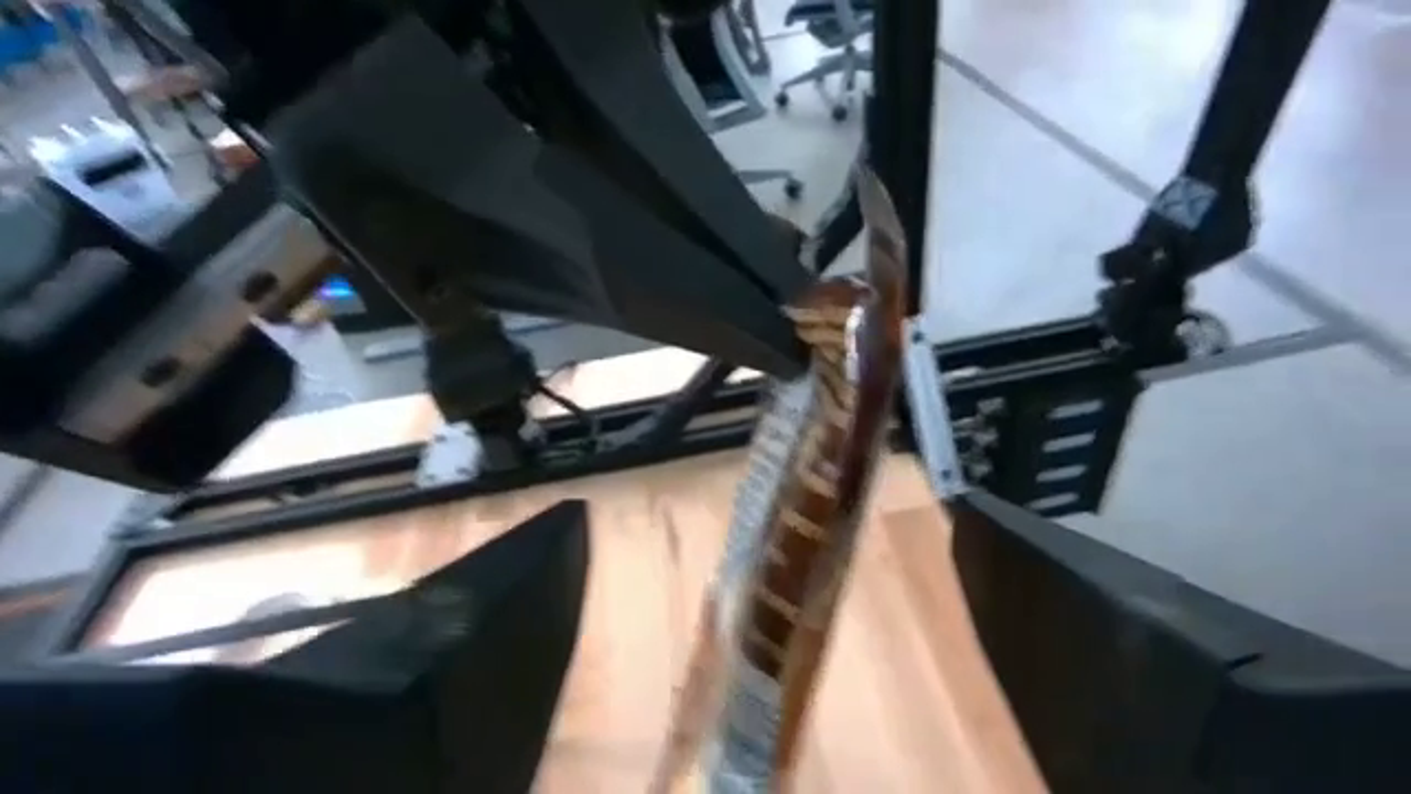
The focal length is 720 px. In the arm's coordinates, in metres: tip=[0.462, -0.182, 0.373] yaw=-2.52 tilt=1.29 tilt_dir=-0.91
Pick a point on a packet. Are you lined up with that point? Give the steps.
Packet: at (796, 508)
Spot straight below the gripper: (776, 526)
Offset right in the image ≈ 0.004 m
Offset up in the image ≈ -0.005 m (measured parallel to the ground, though from here the point appears above the landing spot)
Image right, in the arm's axes = (cos(yaw), sin(yaw)) = (cos(-2.52), sin(-2.52)) = (-0.813, -0.582)
Image up, in the arm's axes = (-sin(yaw), cos(yaw)) = (0.582, -0.813)
Move = offset right * image right + offset up * image up = 0.004 * (-0.813, -0.582) + (-0.005) * (0.582, -0.813) = (-0.006, 0.002) m
Target = tip + move = (0.462, -0.182) + (-0.006, 0.002) = (0.456, -0.180) m
Length of the move = sqrt((-0.006)^2 + 0.002^2) = 0.006 m
Lined up (within 0.02 m)? 0.006 < 0.02, so yes
